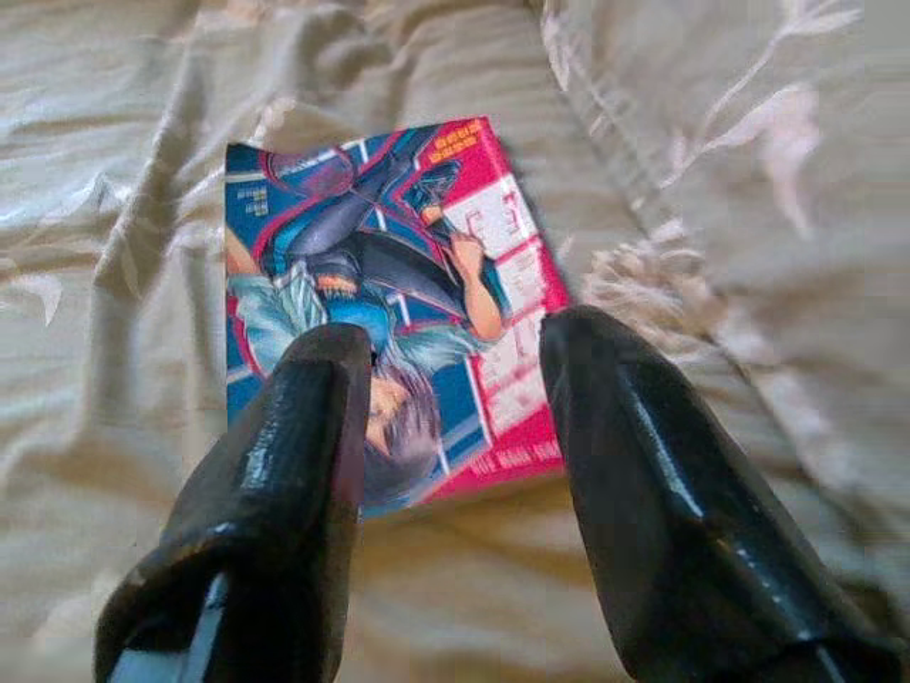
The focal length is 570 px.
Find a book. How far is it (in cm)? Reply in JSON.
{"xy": [403, 235], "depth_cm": 27.6}
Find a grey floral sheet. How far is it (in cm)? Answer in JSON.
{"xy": [705, 150], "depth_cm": 23.6}
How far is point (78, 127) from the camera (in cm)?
37.4
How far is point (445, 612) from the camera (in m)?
0.19
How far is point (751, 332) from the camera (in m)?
0.21
